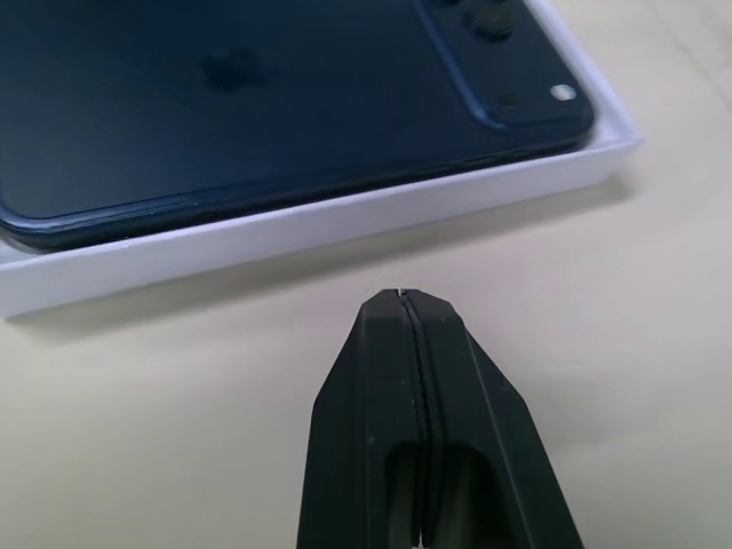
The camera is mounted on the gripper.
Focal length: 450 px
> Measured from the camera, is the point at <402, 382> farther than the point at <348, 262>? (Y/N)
N.
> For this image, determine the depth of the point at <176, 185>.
0.105 m.
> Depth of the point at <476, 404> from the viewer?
0.062 m.
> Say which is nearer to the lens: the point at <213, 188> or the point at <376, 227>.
The point at <213, 188>.
